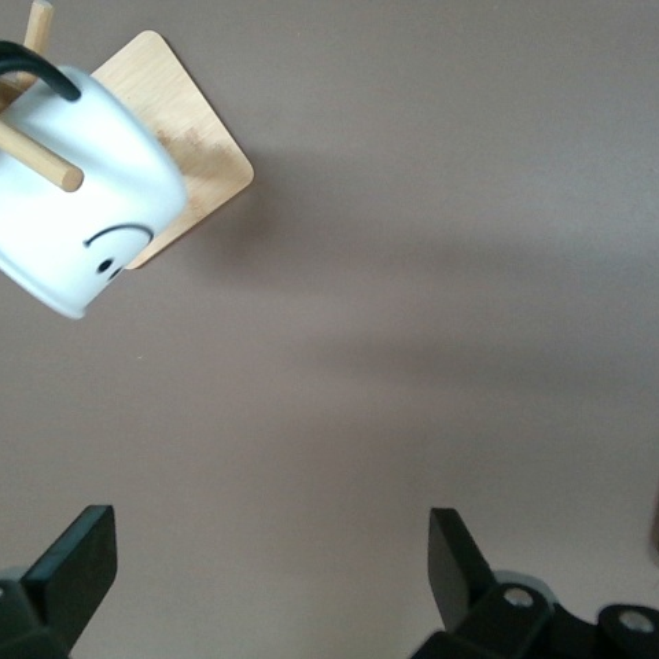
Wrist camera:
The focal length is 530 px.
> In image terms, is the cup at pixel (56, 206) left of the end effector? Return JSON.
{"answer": true}
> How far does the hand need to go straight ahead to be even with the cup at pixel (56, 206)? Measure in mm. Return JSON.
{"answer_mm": 69}
